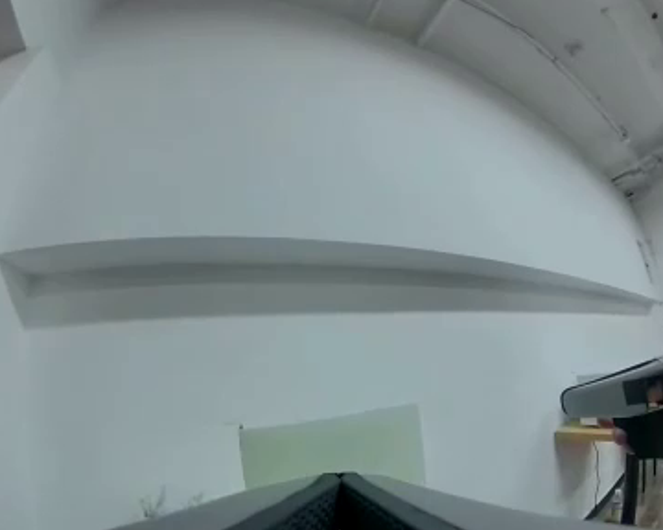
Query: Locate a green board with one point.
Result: <332, 442>
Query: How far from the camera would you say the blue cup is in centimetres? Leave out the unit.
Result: Not found
